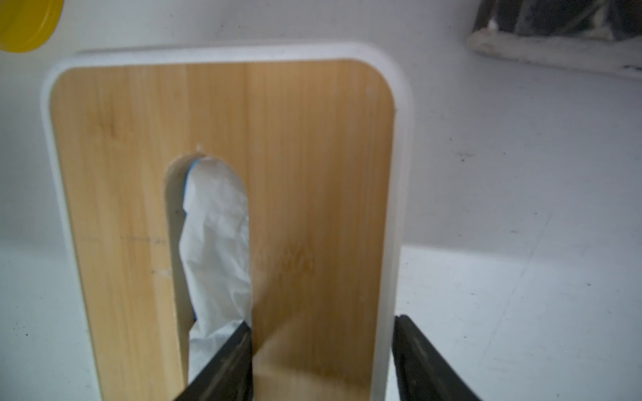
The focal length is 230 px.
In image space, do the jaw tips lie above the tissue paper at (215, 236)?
No.

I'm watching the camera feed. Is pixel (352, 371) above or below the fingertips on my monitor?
Pixel (352, 371) appears below the fingertips in the photo.

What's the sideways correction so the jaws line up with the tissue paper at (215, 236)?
For the tissue paper at (215, 236): 38 millimeters left.

